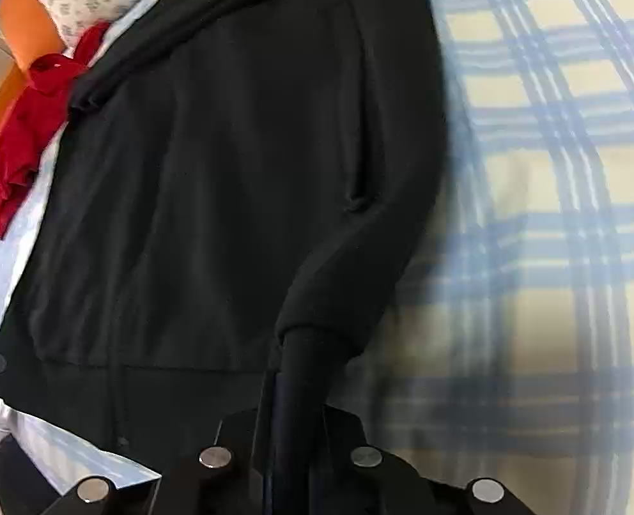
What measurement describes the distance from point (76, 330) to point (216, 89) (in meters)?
0.21

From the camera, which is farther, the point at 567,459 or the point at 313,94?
the point at 313,94

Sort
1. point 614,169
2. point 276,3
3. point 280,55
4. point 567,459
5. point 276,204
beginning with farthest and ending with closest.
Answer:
point 276,3
point 280,55
point 276,204
point 614,169
point 567,459

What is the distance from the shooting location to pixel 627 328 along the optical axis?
0.11 meters

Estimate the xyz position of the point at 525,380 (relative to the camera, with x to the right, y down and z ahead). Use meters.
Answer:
(0.075, 0.042, 0.120)

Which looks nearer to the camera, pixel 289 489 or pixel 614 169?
pixel 289 489

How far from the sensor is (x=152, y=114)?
308 mm

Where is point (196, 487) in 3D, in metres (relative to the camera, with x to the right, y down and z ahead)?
(-0.023, 0.044, 0.064)

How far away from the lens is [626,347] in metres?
0.11

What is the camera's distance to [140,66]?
1.159 feet

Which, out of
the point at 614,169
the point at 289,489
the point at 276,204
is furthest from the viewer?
the point at 276,204

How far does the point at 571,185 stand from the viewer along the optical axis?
13.4 centimetres

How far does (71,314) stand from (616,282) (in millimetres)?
357

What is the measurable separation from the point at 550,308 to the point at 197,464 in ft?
0.41

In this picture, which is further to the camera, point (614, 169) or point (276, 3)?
point (276, 3)

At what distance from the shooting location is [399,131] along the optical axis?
16.4 cm

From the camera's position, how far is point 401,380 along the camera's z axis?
145 mm

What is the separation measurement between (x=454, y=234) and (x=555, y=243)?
1.67 inches

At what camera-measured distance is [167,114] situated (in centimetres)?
29.3

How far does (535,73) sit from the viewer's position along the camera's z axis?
0.510 feet

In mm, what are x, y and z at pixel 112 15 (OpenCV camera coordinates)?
(-452, -563, 680)

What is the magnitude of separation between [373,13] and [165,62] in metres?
0.23

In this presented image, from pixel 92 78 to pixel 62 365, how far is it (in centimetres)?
34.5
